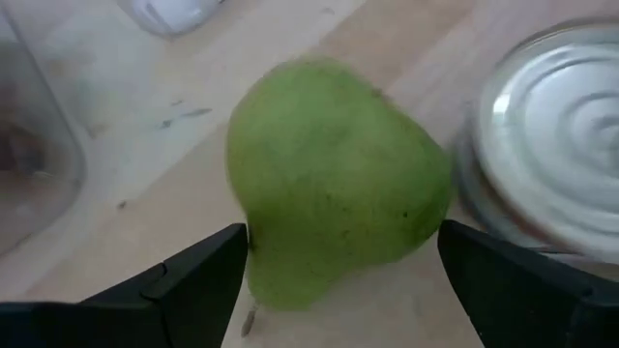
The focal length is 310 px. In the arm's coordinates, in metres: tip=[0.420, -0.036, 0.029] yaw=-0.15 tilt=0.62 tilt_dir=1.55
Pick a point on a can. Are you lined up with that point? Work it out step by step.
Can: at (551, 127)
Spot straight below the gripper: (341, 231)
Error right in the image ≈ 0.074 m
Error up in the image ≈ 0.034 m
Image right, in the arm's axes = (cos(yaw), sin(yaw)) = (cos(-0.15), sin(-0.15)) = (0.989, -0.149)
Image up, in the arm's axes = (-sin(yaw), cos(yaw)) = (0.149, 0.989)
Move = error right × image right + error up × image up = 0.074 × (0.989, -0.149) + 0.034 × (0.149, 0.989) = (0.078, 0.023) m
New position = tip + move = (0.420, -0.036) + (0.078, 0.023) = (0.498, -0.013) m
Distance to move = √(0.078² + 0.023²) = 0.081 m
Lined up (within 0.02 m)? 0.081 ≥ 0.02, so no
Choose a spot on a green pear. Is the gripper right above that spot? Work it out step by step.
Green pear: at (334, 179)
Spot straight below the gripper: (341, 231)
Error right in the image ≈ -0.002 m
Error up in the image ≈ 0.017 m
Image right, in the arm's axes = (cos(yaw), sin(yaw)) = (cos(-0.15), sin(-0.15)) = (0.989, -0.149)
Image up, in the arm's axes = (-sin(yaw), cos(yaw)) = (0.149, 0.989)
Move = error right × image right + error up × image up = -0.002 × (0.989, -0.149) + 0.017 × (0.149, 0.989) = (0.001, 0.017) m
New position = tip + move = (0.420, -0.036) + (0.001, 0.017) = (0.421, -0.019) m
Distance to move = √(0.001² + 0.017²) = 0.017 m
Lined up (within 0.02 m)? 0.017 < 0.02, so yes
